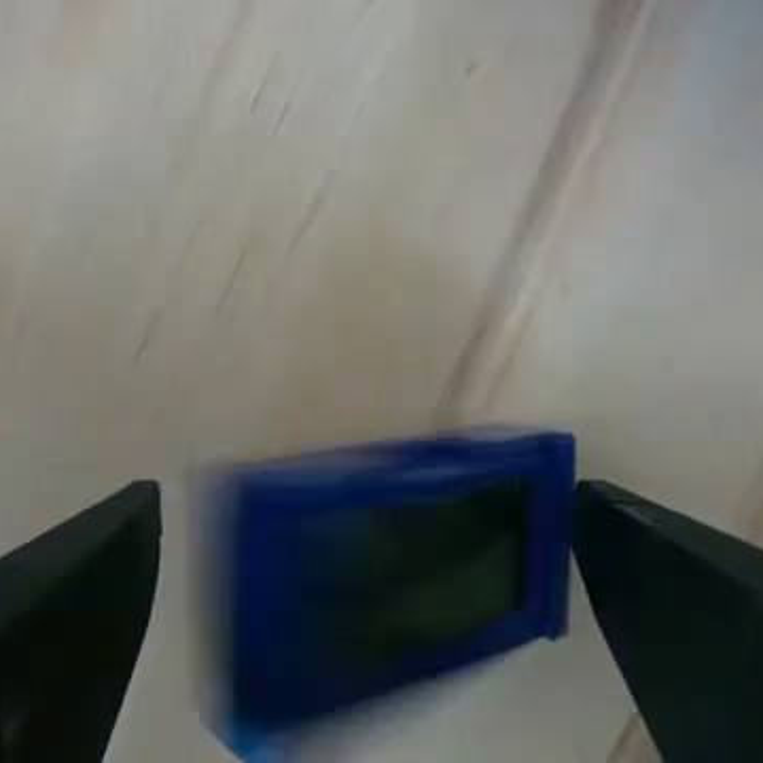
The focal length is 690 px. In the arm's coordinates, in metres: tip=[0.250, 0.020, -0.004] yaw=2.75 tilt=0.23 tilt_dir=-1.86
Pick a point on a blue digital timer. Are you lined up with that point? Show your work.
Blue digital timer: at (397, 583)
Where the gripper would land: (370, 507)
Error right in the image: about 0.003 m
Error up in the image: about -0.011 m
Image right, in the arm's axes = (cos(yaw), sin(yaw)) = (cos(2.75), sin(2.75)) = (-0.924, 0.382)
Image up, in the arm's axes = (-sin(yaw), cos(yaw)) = (-0.382, -0.924)
Move = error right * image right + error up * image up = 0.003 * (-0.924, 0.382) + (-0.011) * (-0.382, -0.924) = (0.001, 0.011) m
New position = tip + move = (0.250, 0.020) + (0.001, 0.011) = (0.251, 0.031) m
Distance to move = sqrt(0.001^2 + 0.011^2) = 0.011 m
Lined up (within 0.02 m)? 0.011 < 0.02, so yes
